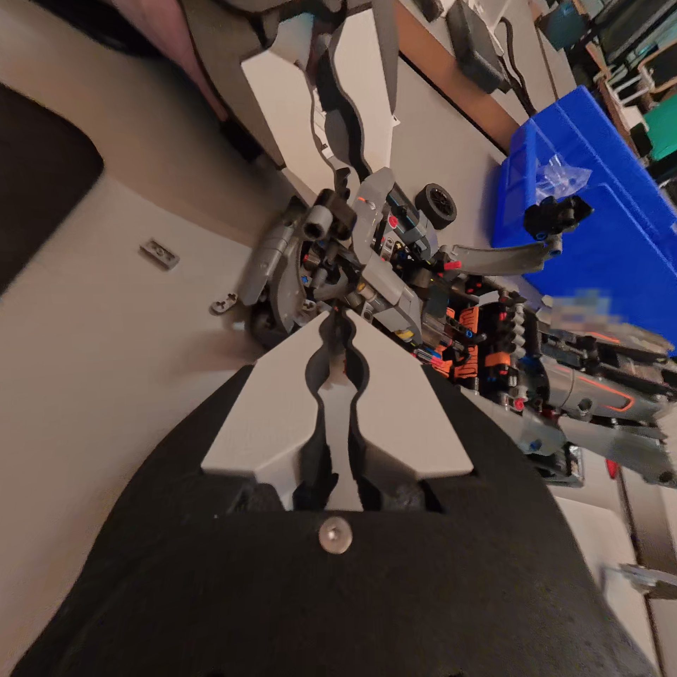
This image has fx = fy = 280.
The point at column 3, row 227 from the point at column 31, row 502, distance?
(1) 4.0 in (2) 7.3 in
(1)
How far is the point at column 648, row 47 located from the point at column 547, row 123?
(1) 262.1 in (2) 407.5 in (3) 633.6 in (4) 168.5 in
(1)
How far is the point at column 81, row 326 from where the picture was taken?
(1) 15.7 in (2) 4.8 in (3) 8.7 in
(2)
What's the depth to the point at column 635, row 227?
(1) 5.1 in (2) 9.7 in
(2)
